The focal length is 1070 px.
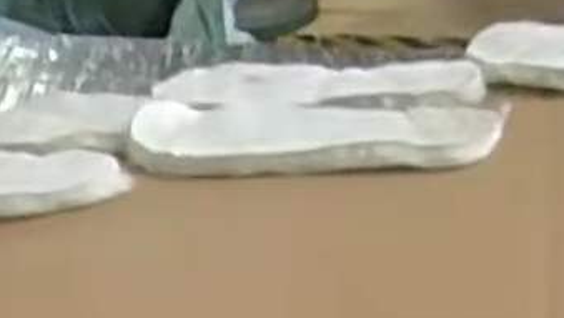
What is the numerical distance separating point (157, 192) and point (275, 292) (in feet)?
0.543

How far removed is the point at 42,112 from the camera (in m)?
0.888

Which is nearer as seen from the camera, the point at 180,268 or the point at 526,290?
the point at 526,290

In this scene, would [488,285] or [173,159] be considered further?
[173,159]

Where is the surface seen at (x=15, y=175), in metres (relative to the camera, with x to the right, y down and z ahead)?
(-0.199, 0.012, 0.793)

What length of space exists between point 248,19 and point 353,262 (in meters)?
2.304

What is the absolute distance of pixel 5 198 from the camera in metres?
0.759

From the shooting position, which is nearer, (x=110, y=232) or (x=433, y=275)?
(x=433, y=275)

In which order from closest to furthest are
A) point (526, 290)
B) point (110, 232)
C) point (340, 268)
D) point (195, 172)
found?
point (526, 290)
point (340, 268)
point (110, 232)
point (195, 172)

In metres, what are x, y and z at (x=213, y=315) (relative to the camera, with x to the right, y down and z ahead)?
(-0.039, 0.090, 0.608)

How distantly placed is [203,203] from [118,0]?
1114 millimetres

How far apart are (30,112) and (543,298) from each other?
0.500 meters

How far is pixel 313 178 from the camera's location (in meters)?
0.735

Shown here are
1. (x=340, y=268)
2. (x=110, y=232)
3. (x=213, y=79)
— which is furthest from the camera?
(x=213, y=79)

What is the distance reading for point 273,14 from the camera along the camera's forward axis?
116.20 inches

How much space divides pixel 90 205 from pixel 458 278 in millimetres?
278

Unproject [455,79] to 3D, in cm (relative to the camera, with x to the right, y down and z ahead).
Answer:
(13.1, -6.0, 82.3)

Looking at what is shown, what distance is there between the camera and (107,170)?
0.779 metres

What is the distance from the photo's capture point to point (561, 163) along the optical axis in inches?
27.52

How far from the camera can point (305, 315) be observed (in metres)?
0.591

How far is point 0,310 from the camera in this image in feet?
2.081

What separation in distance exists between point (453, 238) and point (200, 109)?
28.2 centimetres

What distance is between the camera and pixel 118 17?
1.785m
